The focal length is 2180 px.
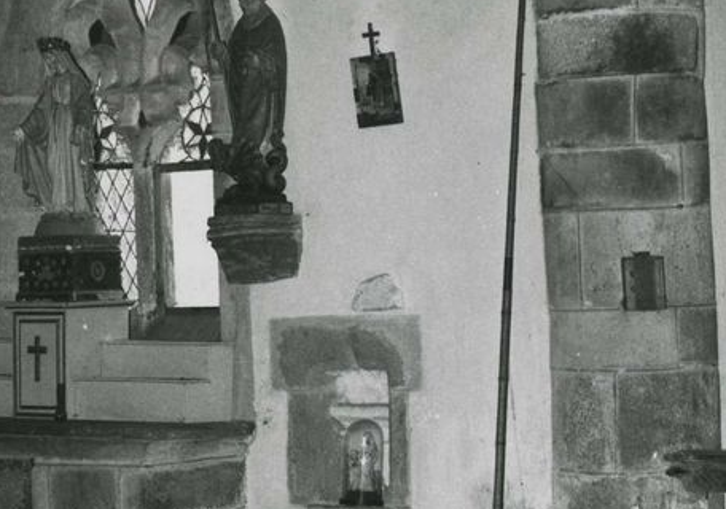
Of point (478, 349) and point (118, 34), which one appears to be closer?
point (478, 349)

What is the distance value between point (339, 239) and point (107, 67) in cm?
179

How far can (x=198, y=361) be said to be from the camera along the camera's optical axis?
30.6 ft

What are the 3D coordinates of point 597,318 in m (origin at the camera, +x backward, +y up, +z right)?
(-8.19, -0.24, 0.88)

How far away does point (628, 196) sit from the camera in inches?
321

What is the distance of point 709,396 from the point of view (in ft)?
26.9

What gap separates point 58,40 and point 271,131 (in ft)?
4.85

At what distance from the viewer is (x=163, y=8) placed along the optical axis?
9847mm

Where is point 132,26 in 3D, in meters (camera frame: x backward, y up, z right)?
(-10.10, 1.05, -1.06)

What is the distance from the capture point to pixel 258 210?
898 centimetres

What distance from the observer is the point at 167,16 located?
32.4ft

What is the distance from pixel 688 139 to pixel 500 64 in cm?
81

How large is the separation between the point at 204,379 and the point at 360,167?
3.83ft

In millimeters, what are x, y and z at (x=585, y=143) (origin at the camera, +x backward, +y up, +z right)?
(-8193, 417, 837)

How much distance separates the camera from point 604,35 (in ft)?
26.8

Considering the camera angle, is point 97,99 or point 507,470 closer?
point 507,470

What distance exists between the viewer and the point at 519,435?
8.45 m

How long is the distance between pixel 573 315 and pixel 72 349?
95.4 inches

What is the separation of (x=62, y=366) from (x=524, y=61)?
2.53m

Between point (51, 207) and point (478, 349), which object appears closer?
point (478, 349)

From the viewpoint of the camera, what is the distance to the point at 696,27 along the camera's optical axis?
27.0 ft
